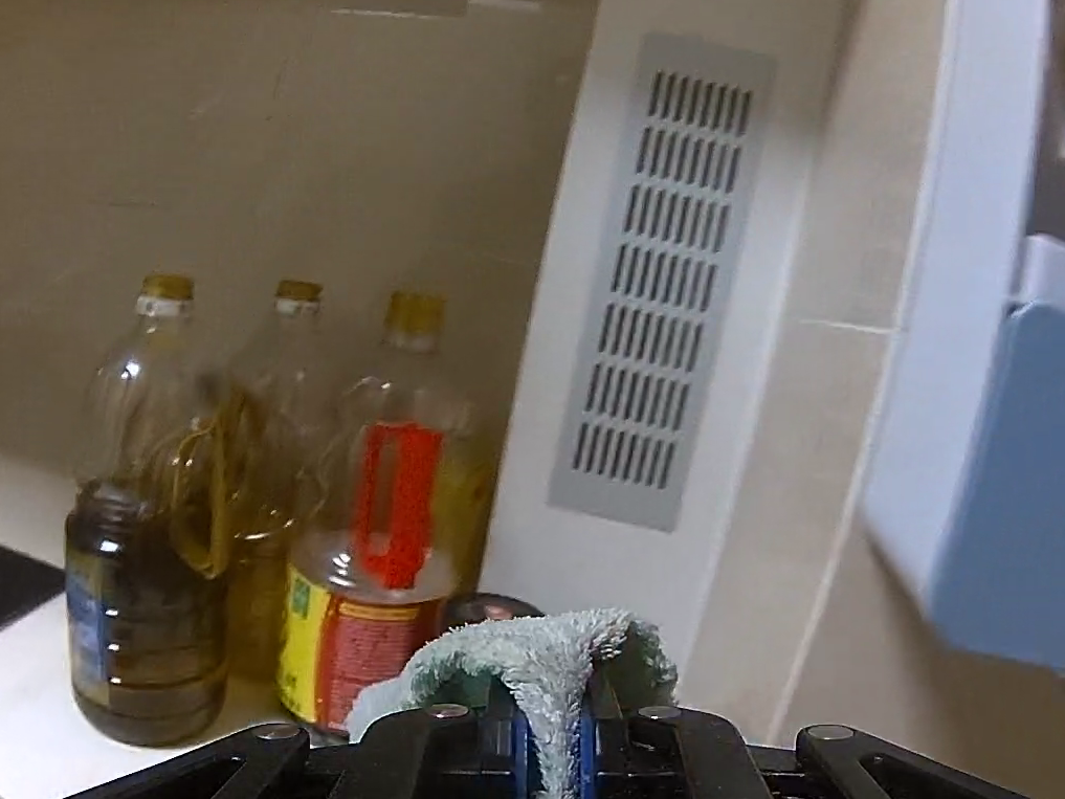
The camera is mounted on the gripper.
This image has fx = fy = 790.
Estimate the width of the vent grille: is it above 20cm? No
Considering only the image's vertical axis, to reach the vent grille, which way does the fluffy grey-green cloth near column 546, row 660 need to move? Up
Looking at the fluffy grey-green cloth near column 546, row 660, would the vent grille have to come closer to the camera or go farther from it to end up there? Closer
